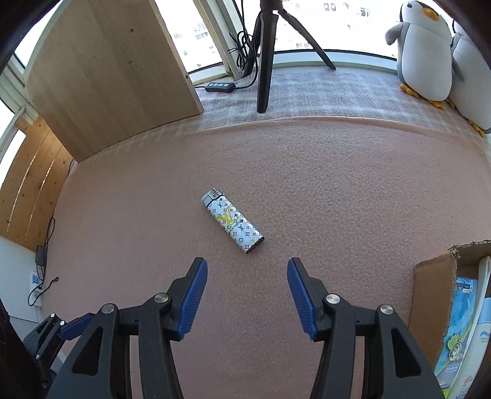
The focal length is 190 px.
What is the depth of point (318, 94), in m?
0.239
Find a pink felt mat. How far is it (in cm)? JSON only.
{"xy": [307, 172], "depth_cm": 19.2}
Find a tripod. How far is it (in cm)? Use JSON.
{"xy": [265, 61], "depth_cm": 19.7}
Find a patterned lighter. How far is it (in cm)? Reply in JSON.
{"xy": [232, 225], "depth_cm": 18.2}
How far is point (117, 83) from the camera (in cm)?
23.0
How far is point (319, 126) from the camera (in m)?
0.211
